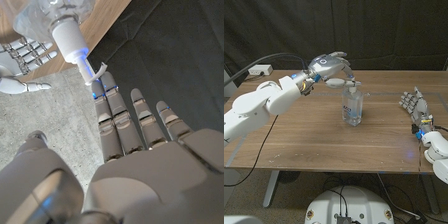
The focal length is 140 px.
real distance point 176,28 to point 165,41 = 0.060 m
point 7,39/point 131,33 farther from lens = point 131,33
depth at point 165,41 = 0.558 m
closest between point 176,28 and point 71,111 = point 176,28
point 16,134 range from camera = 0.838 m
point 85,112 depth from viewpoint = 1.090 m
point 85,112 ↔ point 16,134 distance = 0.454 m
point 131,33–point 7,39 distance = 0.484 m
